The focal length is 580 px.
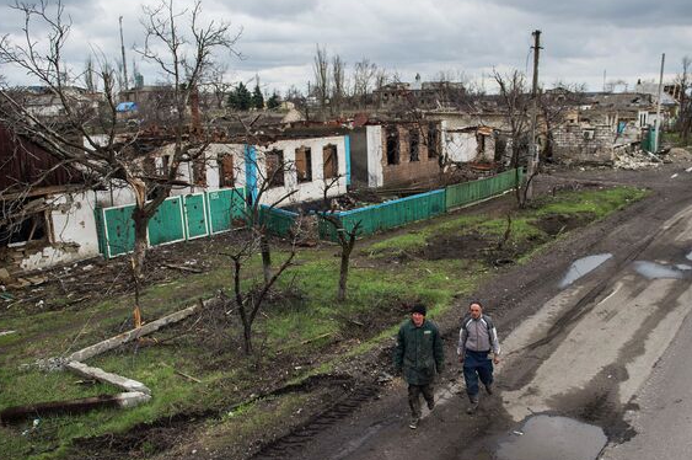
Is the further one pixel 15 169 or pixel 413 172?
pixel 413 172

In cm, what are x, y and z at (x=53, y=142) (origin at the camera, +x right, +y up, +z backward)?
(-753, 227, -1559)

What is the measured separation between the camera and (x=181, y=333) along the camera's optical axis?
12.0 m

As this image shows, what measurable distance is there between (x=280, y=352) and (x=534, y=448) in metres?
5.09

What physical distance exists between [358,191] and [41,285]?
609 inches

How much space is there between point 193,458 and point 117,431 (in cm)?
151

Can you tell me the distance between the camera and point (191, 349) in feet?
37.0

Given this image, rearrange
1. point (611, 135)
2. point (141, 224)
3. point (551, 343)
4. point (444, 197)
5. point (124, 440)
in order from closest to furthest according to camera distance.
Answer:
point (124, 440) → point (551, 343) → point (141, 224) → point (444, 197) → point (611, 135)

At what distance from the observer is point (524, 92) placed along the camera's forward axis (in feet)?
137

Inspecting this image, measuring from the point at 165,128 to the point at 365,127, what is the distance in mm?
10040

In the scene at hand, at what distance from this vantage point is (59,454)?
7.94 m

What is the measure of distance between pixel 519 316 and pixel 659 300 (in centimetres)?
350

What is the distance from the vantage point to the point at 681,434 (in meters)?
7.49

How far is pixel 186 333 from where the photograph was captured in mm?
11895

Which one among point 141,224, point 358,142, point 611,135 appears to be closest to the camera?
point 141,224

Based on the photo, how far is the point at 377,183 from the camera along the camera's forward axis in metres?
30.6

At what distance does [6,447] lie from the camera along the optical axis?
8.33 meters

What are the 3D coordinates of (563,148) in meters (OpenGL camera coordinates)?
(15.44, 5.80, -40.64)

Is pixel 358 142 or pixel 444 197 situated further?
pixel 358 142

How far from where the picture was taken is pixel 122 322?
12684 millimetres

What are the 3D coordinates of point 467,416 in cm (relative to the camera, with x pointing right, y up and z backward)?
(176, -269, -831)

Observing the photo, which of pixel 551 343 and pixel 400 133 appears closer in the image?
pixel 551 343

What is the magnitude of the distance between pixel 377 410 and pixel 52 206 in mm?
13380
